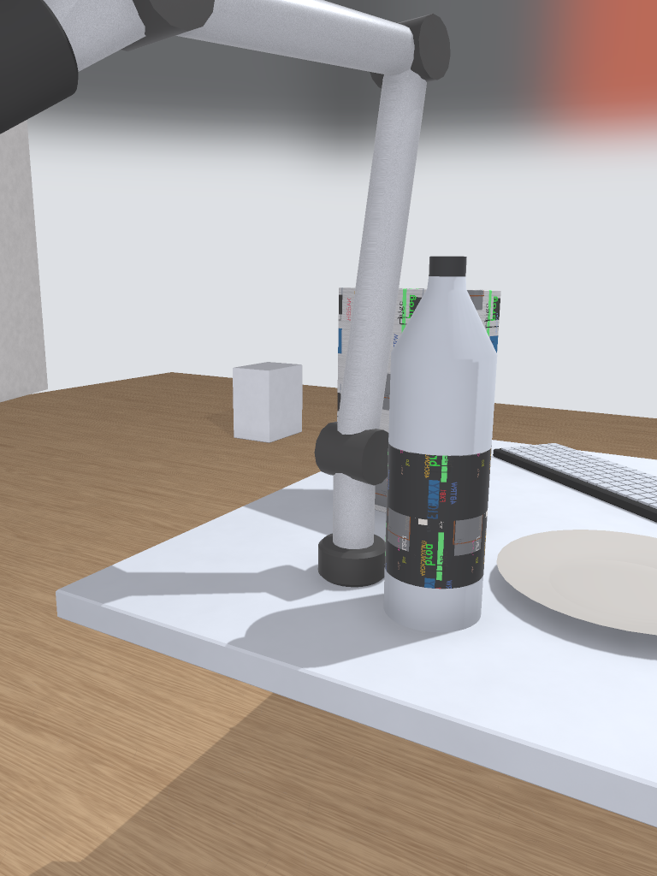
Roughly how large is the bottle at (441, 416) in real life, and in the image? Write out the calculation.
True size ≈ 31.2 cm
Edge pixels: (433, 631), (448, 255)
Size in the image = sqrt((448 - 433)^2 + (631 - 255)^2) = 376 px
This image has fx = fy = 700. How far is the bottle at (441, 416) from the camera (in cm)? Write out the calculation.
Depth = focal length * true size / size in the image = 700 * 31.2 / 376 = 58.1 cm
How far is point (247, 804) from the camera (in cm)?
128.1
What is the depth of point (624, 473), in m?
1.037
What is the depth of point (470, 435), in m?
0.564
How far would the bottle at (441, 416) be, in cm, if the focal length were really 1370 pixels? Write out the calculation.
Depth = focal length * true size / size in the image = 1370 * 31.2 / 376 = 113.7 cm
